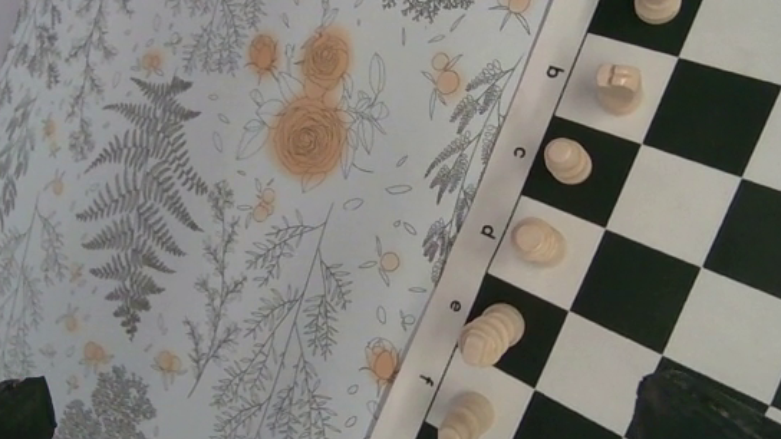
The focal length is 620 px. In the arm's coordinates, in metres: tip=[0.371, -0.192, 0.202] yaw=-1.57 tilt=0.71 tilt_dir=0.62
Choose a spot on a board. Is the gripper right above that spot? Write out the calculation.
Board: pixel (742, 273)
Going straight down, the gripper lands at: (544, 314)
Offset right in the image: about 0.072 m
Offset up in the image: about 0.017 m
Image right, in the arm's axes = (cos(yaw), sin(yaw)) = (cos(-1.57), sin(-1.57)) = (0.001, -1.000)
Image up, in the arm's axes = (-sin(yaw), cos(yaw)) = (1.000, 0.001)
Move = offset right * image right + offset up * image up = 0.072 * (0.001, -1.000) + 0.017 * (1.000, 0.001) = (0.017, -0.072) m
Goal = tip + move = (0.371, -0.192) + (0.017, -0.072) = (0.388, -0.264) m
Distance to move = sqrt(0.017^2 + (-0.072)^2) = 0.074 m
Lined up (within 0.02 m)? 0.074 >= 0.02, so no
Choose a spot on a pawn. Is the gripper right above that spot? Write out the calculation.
Pawn: pixel (467, 422)
Going straight down, the gripper lands at: (544, 314)
Offset right in the image: about -0.029 m
Offset up in the image: about -0.042 m
Image right, in the arm's axes = (cos(yaw), sin(yaw)) = (cos(-1.57), sin(-1.57)) = (0.001, -1.000)
Image up, in the arm's axes = (-sin(yaw), cos(yaw)) = (1.000, 0.001)
Move = offset right * image right + offset up * image up = -0.029 * (0.001, -1.000) + (-0.042) * (1.000, 0.001) = (-0.042, 0.029) m
Goal = tip + move = (0.371, -0.192) + (-0.042, 0.029) = (0.329, -0.163) m
Distance to move = sqrt((-0.042)^2 + 0.029^2) = 0.051 m
Lined up (within 0.02 m)? 0.051 >= 0.02, so no
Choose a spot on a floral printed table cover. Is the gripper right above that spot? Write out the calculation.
Floral printed table cover: pixel (277, 27)
Going straight down, the gripper lands at: (544, 314)
Offset right in the image: about -0.131 m
Offset up in the image: about 0.150 m
Image right, in the arm's axes = (cos(yaw), sin(yaw)) = (cos(-1.57), sin(-1.57)) = (0.001, -1.000)
Image up, in the arm's axes = (-sin(yaw), cos(yaw)) = (1.000, 0.001)
Move = offset right * image right + offset up * image up = -0.131 * (0.001, -1.000) + 0.150 * (1.000, 0.001) = (0.150, 0.131) m
Goal = tip + move = (0.371, -0.192) + (0.150, 0.131) = (0.521, -0.061) m
Distance to move = sqrt(0.150^2 + 0.131^2) = 0.199 m
Lined up (within 0.02 m)? 0.199 >= 0.02, so no
